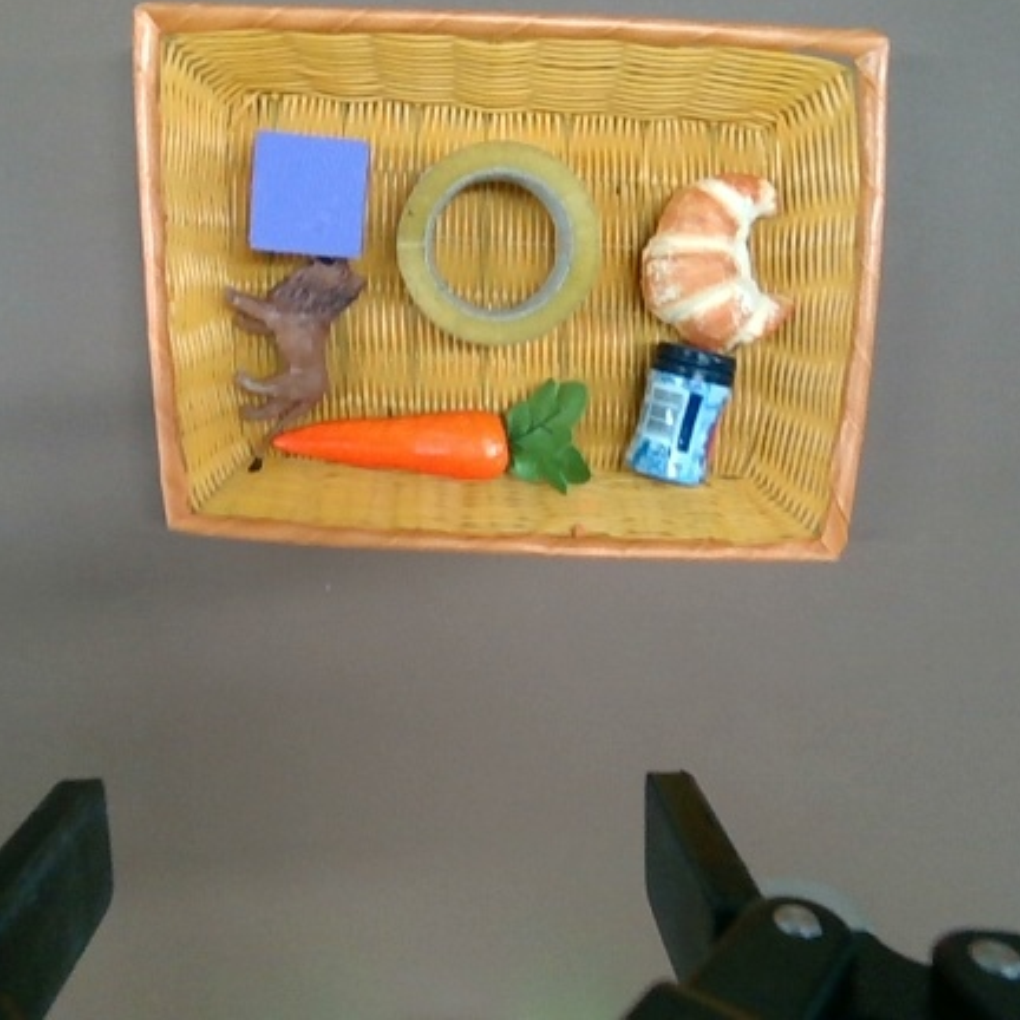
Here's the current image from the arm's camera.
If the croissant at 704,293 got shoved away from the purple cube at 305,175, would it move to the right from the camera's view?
yes

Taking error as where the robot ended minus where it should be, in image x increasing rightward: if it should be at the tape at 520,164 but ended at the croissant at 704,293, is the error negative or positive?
positive

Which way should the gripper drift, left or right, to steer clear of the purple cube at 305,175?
right

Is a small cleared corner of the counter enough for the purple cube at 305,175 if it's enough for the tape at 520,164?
yes

